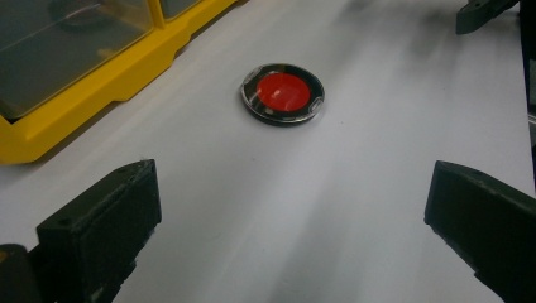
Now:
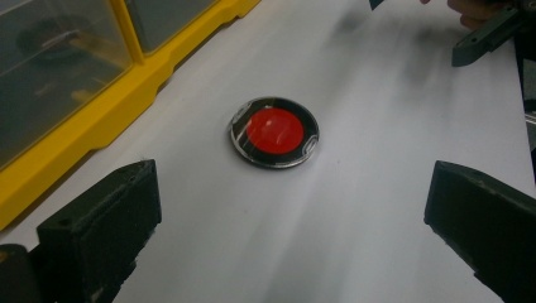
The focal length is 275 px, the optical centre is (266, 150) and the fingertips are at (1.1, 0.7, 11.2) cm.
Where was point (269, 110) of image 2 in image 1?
[279, 75]
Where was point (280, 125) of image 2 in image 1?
[288, 88]
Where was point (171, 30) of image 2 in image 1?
[190, 0]
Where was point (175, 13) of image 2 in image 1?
out of view
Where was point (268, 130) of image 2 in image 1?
[277, 92]
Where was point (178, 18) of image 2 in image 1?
out of view
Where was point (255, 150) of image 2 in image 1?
[265, 108]
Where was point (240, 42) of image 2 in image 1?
[253, 17]
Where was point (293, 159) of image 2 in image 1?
[300, 115]
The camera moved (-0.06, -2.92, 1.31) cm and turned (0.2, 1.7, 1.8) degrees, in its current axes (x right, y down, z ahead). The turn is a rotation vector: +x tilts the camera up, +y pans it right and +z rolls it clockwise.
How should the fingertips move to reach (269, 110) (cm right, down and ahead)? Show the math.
Same point in image 1: (279, 75)
Lens distortion: small
With the camera's turn undone = (279, 75) rotated by (-0.2, -1.7, -1.8) degrees = (268, 76)
Shift in y = 76 - 110 = -34 px
Pixels from centre = 76 - 150 = -74 px
Depth = (focal length · move down - pixels from centre · move ahead) / shift = (275 · (-2.92) - (-74) · 1.31) / (-34) = (-803 - (-96.94)) / (-34) = -706.06 / (-34) = 20.8 cm
Right of the camera = (x - centre x) · depth / focal length = (269 - 266) · 20.8 / 275 = 0.2 cm
Down from the camera = (y - centre y) · depth / focal length = (110 - 150) · 20.8 / 275 = -3.0 cm
From the fingertips = (right, down, depth) - fingertips = (0.2, -3.0, 20.8) - (1.1, 0.7, 11.2) = (-0.9, -3.7, 9.6) cm
Is that point where the fingertips would close? no
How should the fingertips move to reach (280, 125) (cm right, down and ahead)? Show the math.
Same point in image 1: (288, 88)
Lens distortion: small
With the camera's turn undone = (288, 88) rotated by (-0.2, -1.7, -1.8) degrees = (278, 89)
Shift in y = 89 - 125 = -36 px
Pixels from centre = 89 - 150 = -61 px
Depth = (focal length · move down - pixels from centre · move ahead) / shift = (275 · (-2.92) - (-61) · 1.31) / (-36) = (-803 - (-79.91)) / (-36) = -723.09 / (-36) = 20.1 cm
Right of the camera = (x - centre x) · depth / focal length = (280 - 266) · 20.1 / 275 = 1.0 cm
Down from the camera = (y - centre y) · depth / focal length = (125 - 150) · 20.1 / 275 = -1.8 cm
From the fingertips = (right, down, depth) - fingertips = (1.0, -1.8, 20.1) - (1.1, 0.7, 11.2) = (-0.1, -2.5, 8.9) cm
Is that point where the fingertips would close? no
